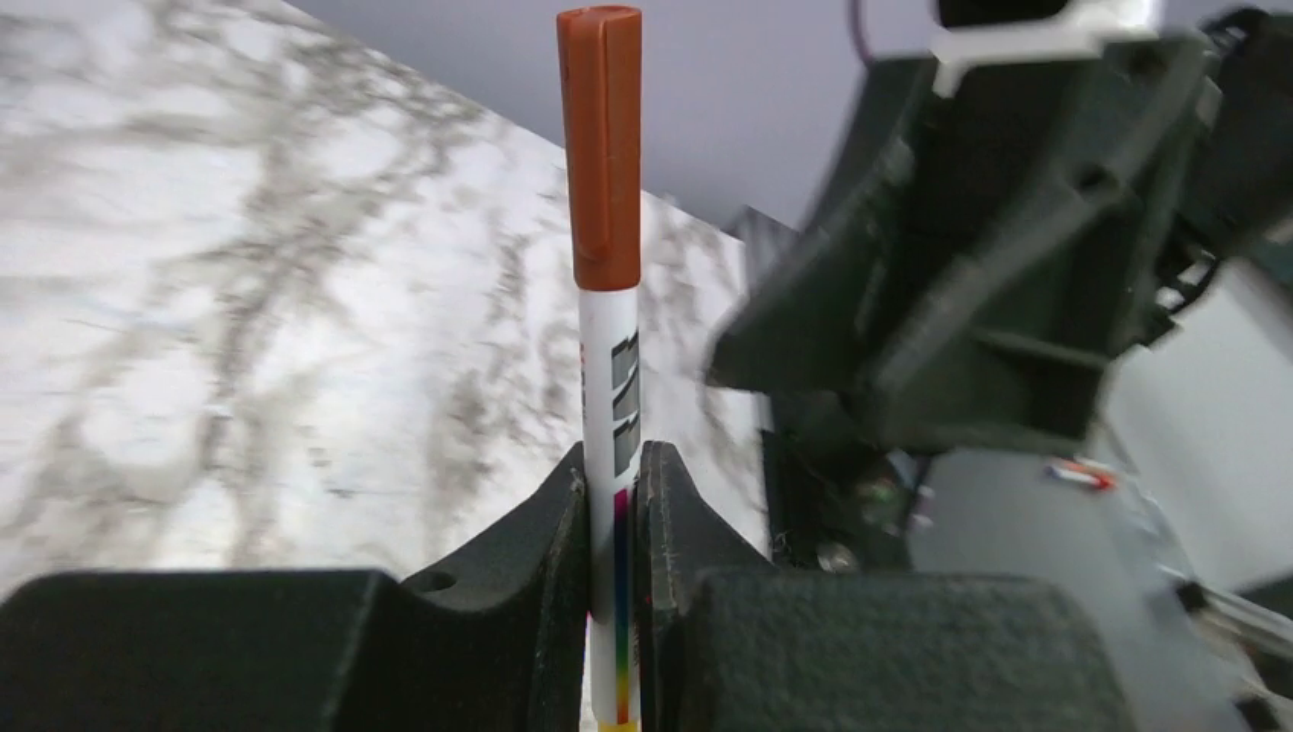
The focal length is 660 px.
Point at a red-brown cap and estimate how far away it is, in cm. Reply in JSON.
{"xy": [599, 31], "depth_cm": 8.6}
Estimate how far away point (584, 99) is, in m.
0.091
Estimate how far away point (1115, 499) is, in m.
0.739
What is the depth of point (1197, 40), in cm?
14.7
